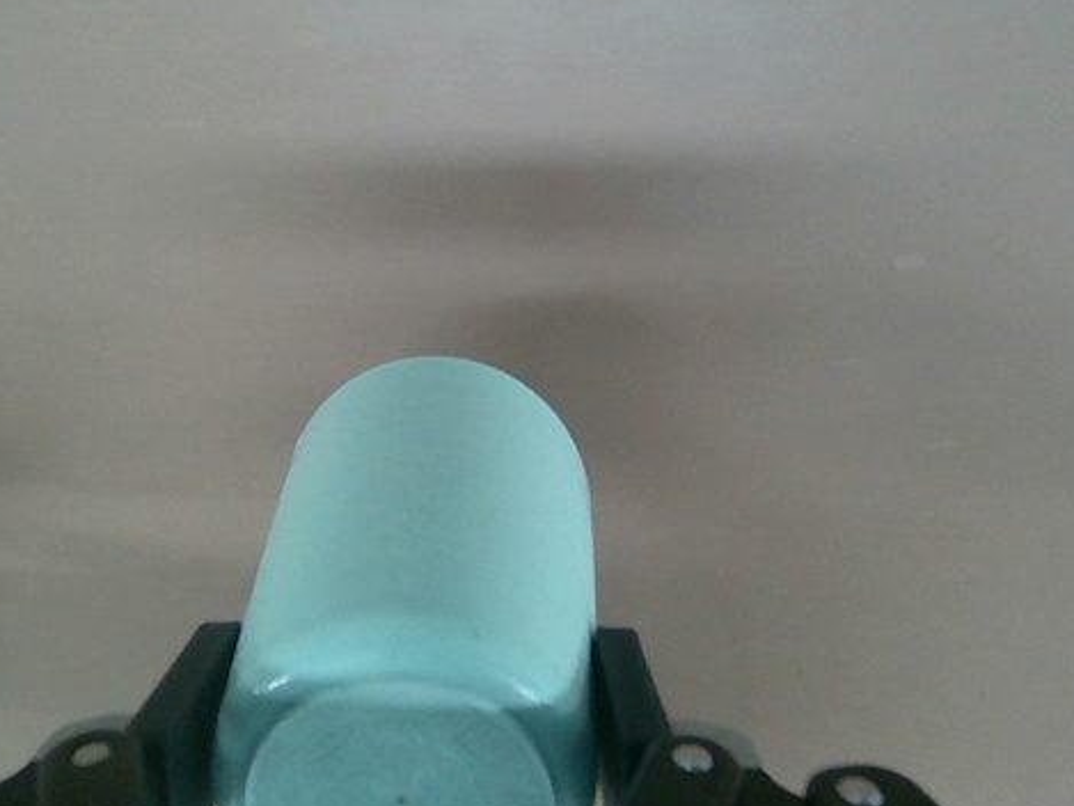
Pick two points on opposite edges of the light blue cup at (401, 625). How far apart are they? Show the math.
True size ≈ 5.5 cm
Opposite edges: (246, 625), (594, 625)
Size in pixels = 594 - 246 = 348 px
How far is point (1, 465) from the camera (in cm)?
38.8
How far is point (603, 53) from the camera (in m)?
0.323
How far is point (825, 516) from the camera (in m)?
0.372
